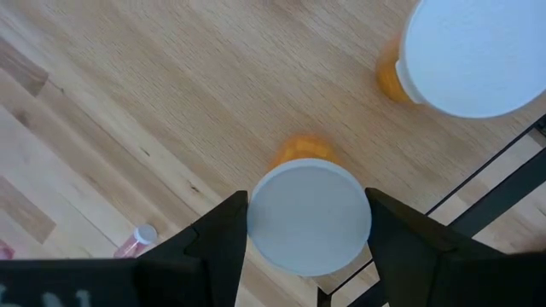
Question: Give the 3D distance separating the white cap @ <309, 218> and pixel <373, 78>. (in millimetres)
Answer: 88

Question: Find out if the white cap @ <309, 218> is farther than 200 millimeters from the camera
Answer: no

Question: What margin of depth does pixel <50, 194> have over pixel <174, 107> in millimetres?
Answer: 57

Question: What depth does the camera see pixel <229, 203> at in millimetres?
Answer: 90

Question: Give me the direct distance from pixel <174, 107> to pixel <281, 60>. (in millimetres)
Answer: 211

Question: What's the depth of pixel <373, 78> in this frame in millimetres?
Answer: 142

